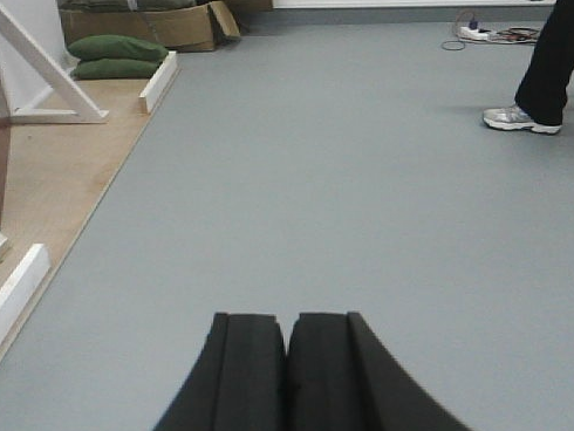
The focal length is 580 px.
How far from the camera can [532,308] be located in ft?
4.815

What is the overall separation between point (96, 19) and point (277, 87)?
1.197 meters

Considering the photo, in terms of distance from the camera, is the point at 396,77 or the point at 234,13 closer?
the point at 396,77

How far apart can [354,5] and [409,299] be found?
8.921 feet

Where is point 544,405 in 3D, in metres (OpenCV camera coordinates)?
(0.530, 0.393, 1.220)

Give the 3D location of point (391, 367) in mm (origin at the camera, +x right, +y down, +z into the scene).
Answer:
(21, 31, 119)

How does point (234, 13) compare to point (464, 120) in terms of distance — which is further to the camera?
point (234, 13)

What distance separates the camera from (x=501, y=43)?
131.51 inches

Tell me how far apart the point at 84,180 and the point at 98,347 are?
2.724 feet

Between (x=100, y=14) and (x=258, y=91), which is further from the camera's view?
(x=100, y=14)

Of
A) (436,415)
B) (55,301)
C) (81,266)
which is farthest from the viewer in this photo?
(81,266)

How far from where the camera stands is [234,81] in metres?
2.891

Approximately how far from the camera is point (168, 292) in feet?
5.047

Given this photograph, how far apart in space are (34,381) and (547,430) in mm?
1076

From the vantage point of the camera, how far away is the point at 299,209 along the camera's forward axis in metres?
1.871

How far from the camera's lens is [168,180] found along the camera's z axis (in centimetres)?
204.2

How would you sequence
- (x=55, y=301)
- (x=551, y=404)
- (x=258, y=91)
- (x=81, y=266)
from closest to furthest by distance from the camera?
1. (x=551, y=404)
2. (x=55, y=301)
3. (x=81, y=266)
4. (x=258, y=91)

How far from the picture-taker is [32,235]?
1752 millimetres

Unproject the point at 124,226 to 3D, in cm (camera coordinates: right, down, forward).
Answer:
(-50.2, 3.4, 180.5)

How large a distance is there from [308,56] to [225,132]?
1.068 metres

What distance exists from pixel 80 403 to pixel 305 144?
1333 mm

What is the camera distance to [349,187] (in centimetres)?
197.9

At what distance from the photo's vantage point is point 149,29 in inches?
128.27
